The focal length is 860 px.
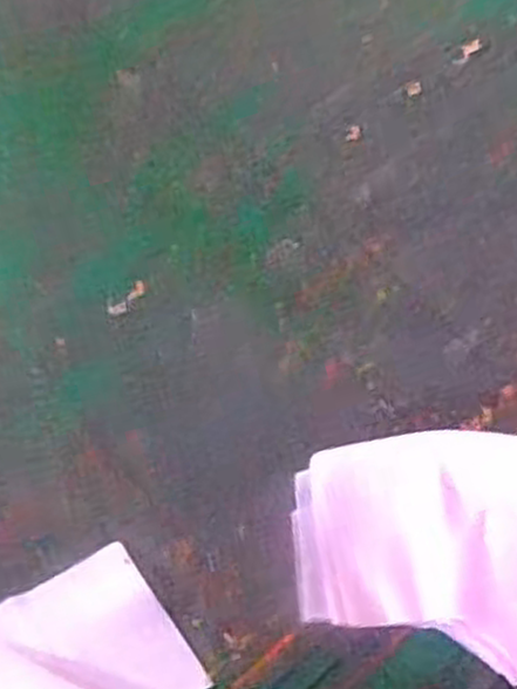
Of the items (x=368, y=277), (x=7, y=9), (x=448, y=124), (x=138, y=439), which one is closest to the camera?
(x=138, y=439)

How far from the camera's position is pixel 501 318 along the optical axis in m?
0.650

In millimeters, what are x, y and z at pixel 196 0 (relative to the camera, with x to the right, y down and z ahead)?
(-60, -324, 863)

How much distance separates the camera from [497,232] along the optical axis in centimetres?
69.4

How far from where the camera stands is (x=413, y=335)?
646mm

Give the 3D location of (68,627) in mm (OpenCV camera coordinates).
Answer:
(-121, 181, 527)

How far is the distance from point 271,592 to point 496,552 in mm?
146

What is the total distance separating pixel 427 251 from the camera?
68.7 centimetres

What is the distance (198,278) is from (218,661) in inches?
11.76

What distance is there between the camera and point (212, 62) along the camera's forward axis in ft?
2.676

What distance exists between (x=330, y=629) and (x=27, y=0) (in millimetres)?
669

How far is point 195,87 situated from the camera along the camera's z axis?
2.617ft

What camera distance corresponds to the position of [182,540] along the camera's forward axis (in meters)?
0.568

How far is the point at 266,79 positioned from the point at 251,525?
426 millimetres

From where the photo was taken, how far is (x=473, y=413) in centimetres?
60.9

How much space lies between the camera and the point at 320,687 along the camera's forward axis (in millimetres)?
516

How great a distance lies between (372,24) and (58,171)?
0.328m

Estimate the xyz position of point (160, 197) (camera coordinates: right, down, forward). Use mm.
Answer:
(-83, -120, 735)

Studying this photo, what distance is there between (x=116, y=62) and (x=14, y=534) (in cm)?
45.6

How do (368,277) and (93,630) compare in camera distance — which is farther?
(368,277)

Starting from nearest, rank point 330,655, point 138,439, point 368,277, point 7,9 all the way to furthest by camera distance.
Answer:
point 330,655 → point 138,439 → point 368,277 → point 7,9

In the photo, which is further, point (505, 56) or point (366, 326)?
point (505, 56)

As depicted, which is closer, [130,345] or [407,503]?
[407,503]
